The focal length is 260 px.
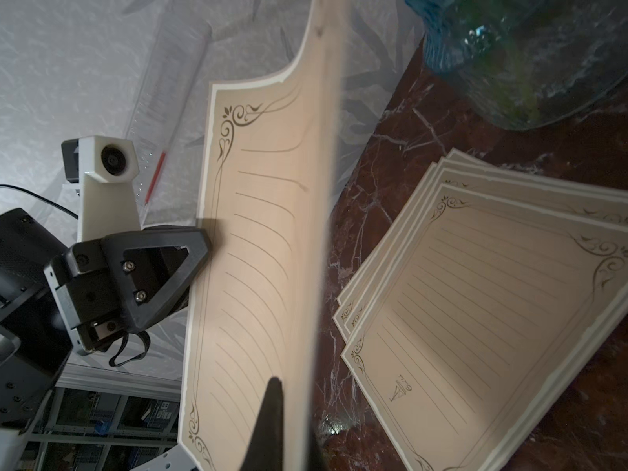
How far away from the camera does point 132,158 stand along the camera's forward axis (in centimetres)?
19.8

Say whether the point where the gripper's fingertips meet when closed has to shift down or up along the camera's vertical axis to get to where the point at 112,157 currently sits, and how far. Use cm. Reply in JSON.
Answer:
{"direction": "up", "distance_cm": 10.7}

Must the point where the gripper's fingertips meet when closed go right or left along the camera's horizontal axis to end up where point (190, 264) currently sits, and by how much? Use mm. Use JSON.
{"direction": "left", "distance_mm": 68}

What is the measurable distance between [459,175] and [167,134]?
46.0 centimetres

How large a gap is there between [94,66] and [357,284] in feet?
1.709

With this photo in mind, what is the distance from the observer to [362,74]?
0.526 metres

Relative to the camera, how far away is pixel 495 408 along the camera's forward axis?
0.231m

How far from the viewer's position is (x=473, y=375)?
0.252 m

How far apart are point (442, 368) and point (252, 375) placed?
21.6cm

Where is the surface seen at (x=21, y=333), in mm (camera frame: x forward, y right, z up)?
(188, -240, -75)

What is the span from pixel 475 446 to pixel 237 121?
29.6 cm

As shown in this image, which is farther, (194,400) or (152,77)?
(152,77)

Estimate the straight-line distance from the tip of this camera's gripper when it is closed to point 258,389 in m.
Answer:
0.044

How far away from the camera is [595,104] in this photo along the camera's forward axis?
0.253m

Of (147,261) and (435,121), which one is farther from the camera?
(435,121)

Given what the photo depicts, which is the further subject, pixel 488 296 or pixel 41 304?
pixel 488 296

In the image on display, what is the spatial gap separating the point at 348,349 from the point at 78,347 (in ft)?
1.040

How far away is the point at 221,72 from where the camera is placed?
444mm

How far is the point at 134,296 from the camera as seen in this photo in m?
0.166

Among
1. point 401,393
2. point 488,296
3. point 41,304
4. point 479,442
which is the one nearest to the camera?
point 41,304

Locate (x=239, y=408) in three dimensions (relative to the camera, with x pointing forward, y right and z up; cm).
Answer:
(14.0, -4.2, -8.8)

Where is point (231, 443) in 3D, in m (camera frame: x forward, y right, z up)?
(0.144, -0.047, -0.109)

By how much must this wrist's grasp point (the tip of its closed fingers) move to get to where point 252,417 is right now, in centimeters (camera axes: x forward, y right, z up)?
(3.8, -2.1, -3.6)

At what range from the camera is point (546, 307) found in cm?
22.9

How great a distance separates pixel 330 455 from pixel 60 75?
654 millimetres

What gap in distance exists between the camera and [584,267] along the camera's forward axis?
0.219m

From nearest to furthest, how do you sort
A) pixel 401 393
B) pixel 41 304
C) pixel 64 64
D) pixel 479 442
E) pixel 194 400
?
pixel 194 400 → pixel 41 304 → pixel 479 442 → pixel 401 393 → pixel 64 64
